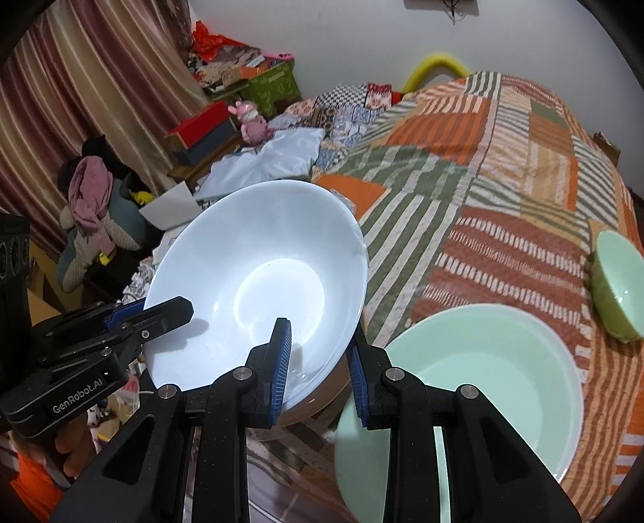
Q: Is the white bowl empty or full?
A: Empty
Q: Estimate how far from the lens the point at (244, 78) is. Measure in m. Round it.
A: 1.09 metres.
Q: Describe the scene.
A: Black gripper jaws with blue pads are at a white bowl over a bed with a patchwork, striped cover. A wide pale green dish and a smaller green bowl also rest on the bed. Behind are a striped curtain, a pink toy, and a clutter of boxes and clothes.
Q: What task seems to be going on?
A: A gripper is handling a white bowl among other dishes on a bed.
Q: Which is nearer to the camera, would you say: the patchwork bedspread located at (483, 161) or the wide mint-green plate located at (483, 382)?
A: The wide mint-green plate.
